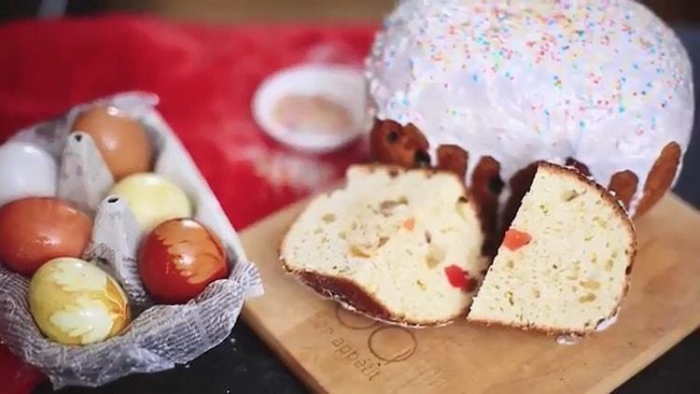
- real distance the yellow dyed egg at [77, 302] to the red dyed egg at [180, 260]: 0.056 m
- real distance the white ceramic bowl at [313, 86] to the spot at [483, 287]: 0.258 m
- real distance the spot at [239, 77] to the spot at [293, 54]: 0.043 m
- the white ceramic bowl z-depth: 1.026 m
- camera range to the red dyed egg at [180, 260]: 0.791 m
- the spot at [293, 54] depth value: 1.058 m
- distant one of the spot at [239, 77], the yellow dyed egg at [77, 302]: the spot at [239, 77]
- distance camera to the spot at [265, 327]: 0.830 m
